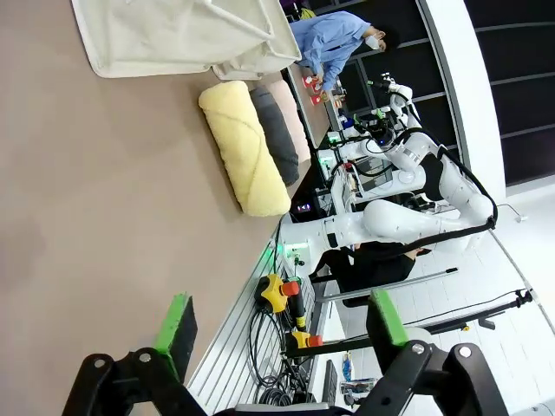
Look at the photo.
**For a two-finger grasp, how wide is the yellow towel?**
74 millimetres

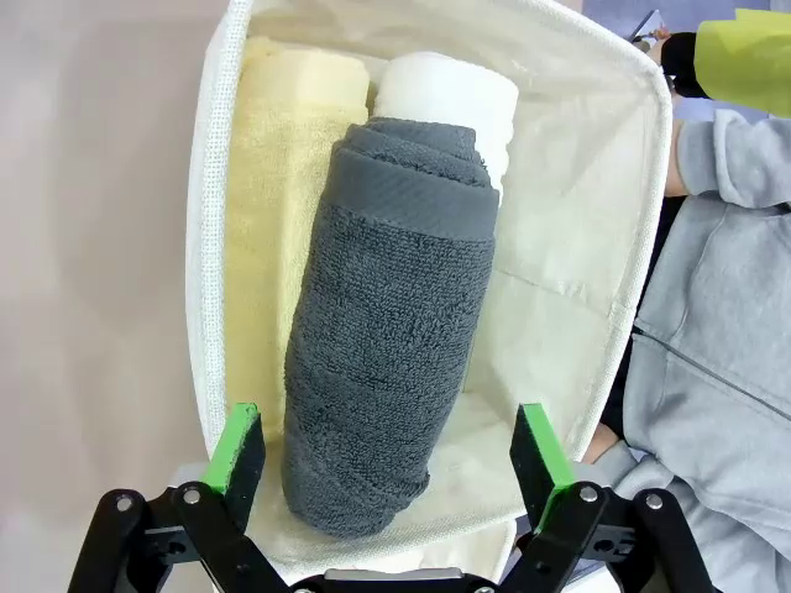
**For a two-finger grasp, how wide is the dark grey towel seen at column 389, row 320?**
72 millimetres

